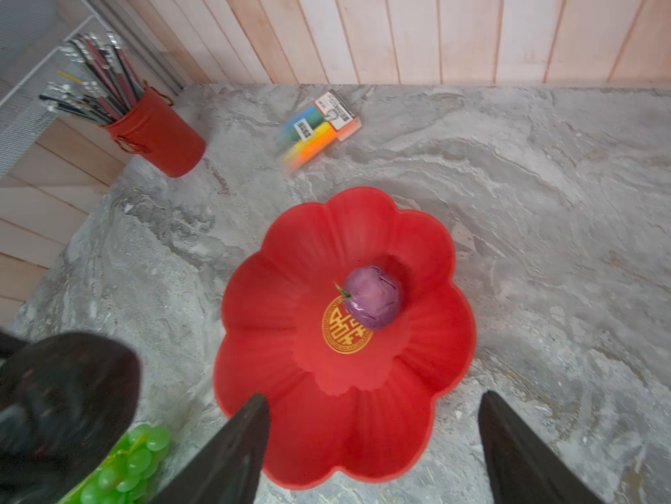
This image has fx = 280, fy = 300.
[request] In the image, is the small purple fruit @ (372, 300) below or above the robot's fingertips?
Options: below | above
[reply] above
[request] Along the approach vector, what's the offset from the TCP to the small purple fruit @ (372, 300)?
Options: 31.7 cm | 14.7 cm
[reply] 14.7 cm
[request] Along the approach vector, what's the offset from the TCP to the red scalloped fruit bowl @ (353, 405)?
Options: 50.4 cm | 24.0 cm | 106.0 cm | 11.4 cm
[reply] 11.4 cm
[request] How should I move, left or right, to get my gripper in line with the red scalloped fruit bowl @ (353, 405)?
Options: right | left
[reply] left
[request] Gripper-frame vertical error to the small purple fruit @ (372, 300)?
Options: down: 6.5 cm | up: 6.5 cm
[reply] down: 6.5 cm
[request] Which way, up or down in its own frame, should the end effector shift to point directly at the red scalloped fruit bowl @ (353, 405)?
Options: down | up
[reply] down
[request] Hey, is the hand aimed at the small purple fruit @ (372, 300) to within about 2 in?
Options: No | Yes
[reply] No
